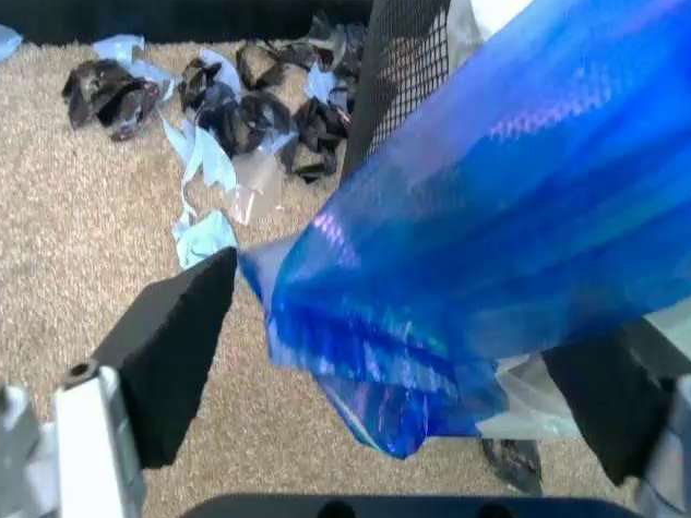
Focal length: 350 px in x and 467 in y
The estimated depth of the point at x=69, y=223 from the camera is 0.319 m.
The camera sees the point at x=277, y=206 at a depth of 0.378 m.
From the look of it, the point at x=28, y=327 is 0.282 m from the camera.
